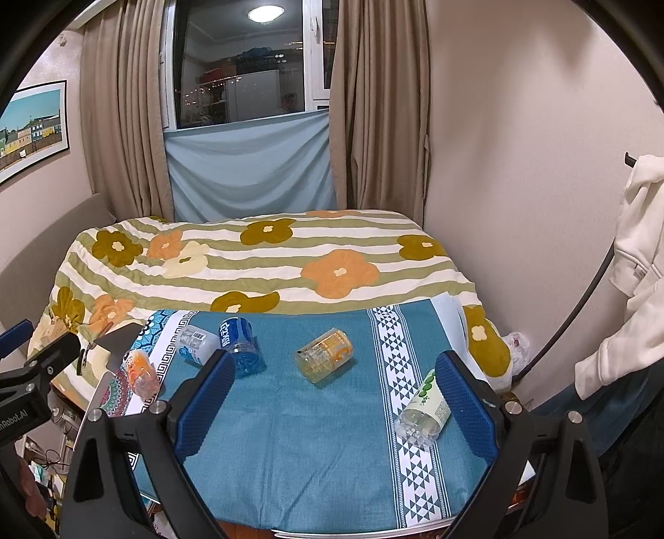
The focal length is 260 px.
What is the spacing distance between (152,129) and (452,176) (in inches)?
65.31

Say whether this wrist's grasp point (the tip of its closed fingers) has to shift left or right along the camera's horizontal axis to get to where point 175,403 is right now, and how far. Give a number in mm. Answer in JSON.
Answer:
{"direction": "left", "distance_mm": 55}

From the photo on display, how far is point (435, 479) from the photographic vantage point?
0.796 feet

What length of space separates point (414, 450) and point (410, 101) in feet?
4.940

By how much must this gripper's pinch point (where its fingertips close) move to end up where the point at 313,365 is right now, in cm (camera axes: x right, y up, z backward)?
(-2.9, -8.3, -22.8)

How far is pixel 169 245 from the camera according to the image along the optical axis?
108.3 cm

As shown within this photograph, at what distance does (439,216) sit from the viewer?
1.249 m

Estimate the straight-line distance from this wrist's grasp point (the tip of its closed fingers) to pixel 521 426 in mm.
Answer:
96

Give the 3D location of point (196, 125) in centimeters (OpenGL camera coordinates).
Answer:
(-84.3, 97.5, -118.8)

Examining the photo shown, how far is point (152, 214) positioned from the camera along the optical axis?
1.291 metres

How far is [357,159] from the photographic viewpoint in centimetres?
131.4

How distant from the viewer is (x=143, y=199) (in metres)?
1.188

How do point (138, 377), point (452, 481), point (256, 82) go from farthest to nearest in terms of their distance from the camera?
1. point (256, 82)
2. point (138, 377)
3. point (452, 481)

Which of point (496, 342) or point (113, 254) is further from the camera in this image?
point (113, 254)

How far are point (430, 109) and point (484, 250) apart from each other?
2.780ft

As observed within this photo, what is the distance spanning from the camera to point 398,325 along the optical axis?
1.552 ft

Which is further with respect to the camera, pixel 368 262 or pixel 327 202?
pixel 327 202

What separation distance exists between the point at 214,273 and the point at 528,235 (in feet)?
3.781

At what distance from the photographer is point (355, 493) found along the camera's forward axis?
23.9cm

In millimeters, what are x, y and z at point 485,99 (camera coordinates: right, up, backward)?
(611, 739, -682)

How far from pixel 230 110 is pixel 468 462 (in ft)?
5.849

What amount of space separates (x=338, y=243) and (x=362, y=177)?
0.559 metres

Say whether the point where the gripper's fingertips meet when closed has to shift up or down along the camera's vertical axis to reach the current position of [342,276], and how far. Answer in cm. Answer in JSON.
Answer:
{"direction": "up", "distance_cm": 6.1}

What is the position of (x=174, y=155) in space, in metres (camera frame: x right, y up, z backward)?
(-0.982, 0.794, -1.207)

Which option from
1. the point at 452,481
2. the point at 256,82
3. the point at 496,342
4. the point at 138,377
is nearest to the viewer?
the point at 452,481

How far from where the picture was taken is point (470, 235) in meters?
1.006

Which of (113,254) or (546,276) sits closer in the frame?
(546,276)
